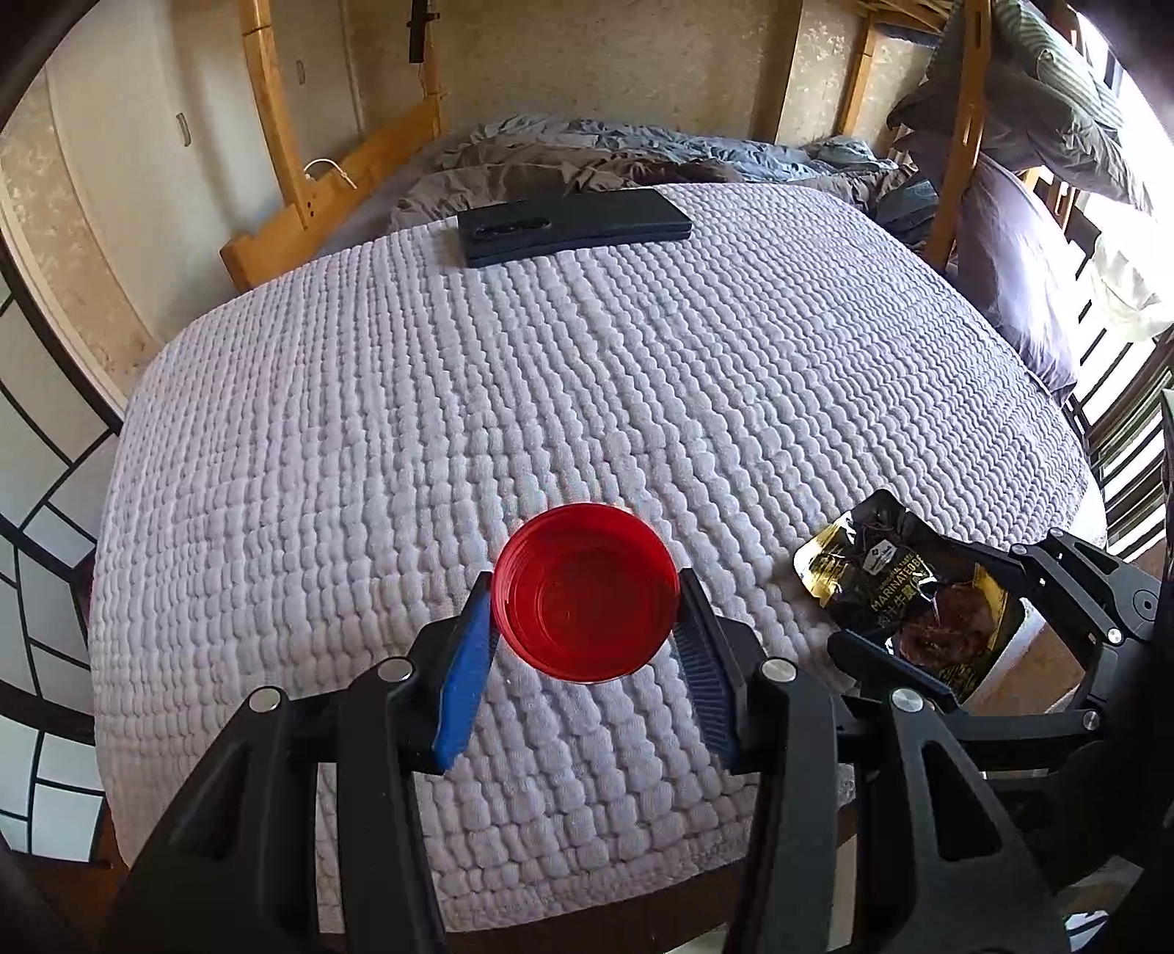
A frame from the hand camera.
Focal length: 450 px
**Tell me how wide the red plastic lid is. Measure in meters.**
0.047

**What's the depth of the red plastic lid in this frame, in meters?**
0.116

**Which has the larger depth value, the white quilted cover or the black snack packet at (x=890, y=581)?**
white quilted cover

